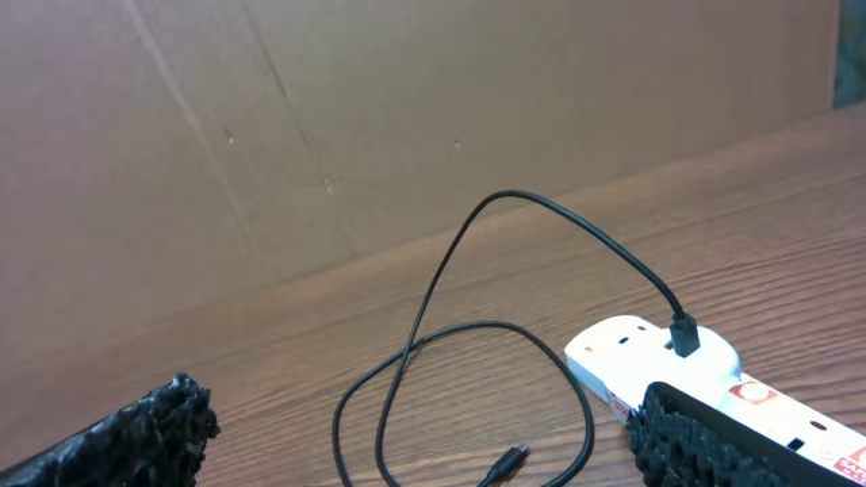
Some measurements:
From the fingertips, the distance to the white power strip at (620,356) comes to 9 in.
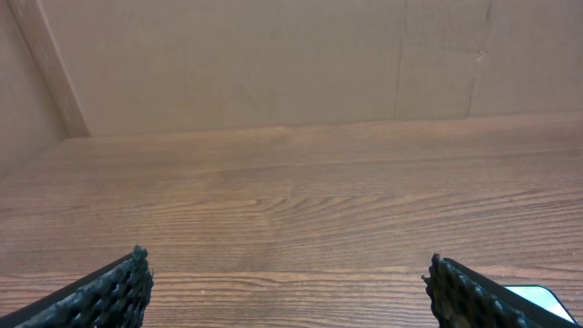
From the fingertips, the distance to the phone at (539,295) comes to 8 in.
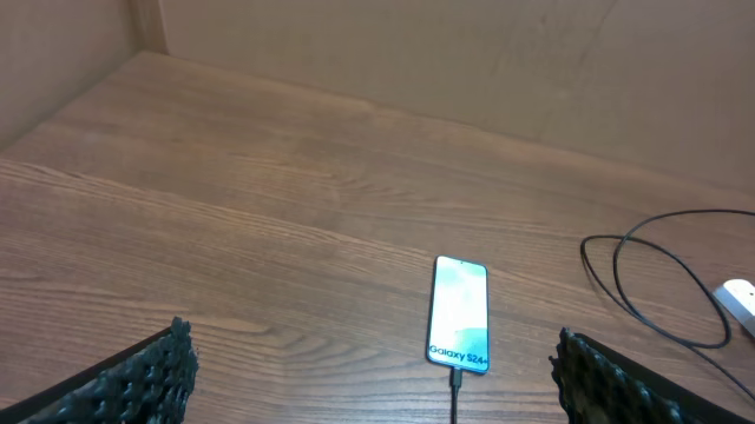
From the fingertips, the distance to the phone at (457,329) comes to 16 in.
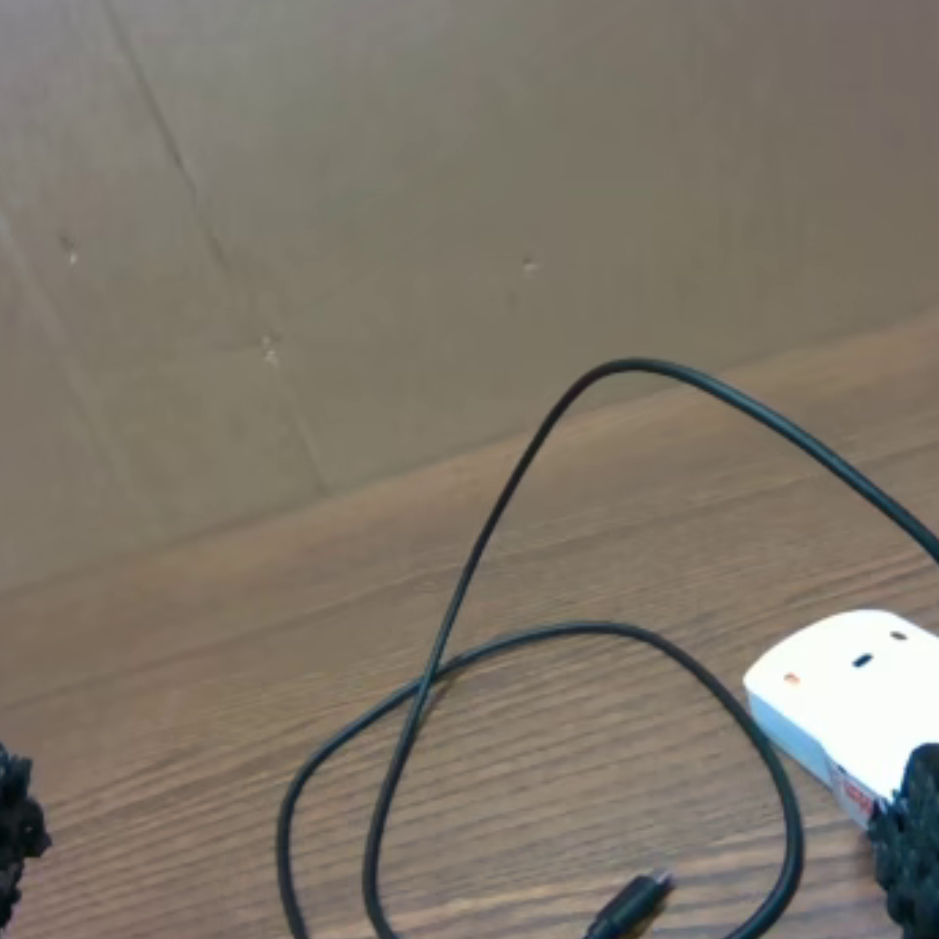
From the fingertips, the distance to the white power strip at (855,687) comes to 9 in.
